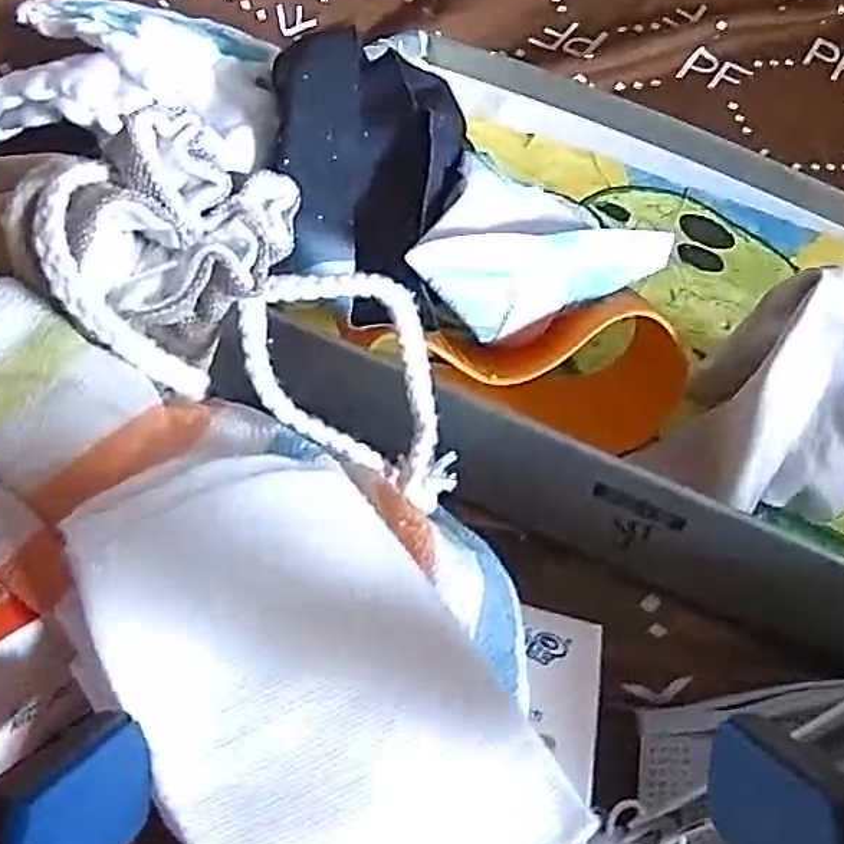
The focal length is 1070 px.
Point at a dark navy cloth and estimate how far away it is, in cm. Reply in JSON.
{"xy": [374, 147], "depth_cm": 28.5}
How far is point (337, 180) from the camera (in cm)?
27.9
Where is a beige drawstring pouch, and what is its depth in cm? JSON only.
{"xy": [160, 222], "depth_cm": 18.0}
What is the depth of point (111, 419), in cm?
17.5
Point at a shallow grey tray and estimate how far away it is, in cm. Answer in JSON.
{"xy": [705, 537], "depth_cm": 25.0}
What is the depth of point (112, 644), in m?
0.15
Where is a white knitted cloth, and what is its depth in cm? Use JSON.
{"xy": [101, 78], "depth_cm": 26.3}
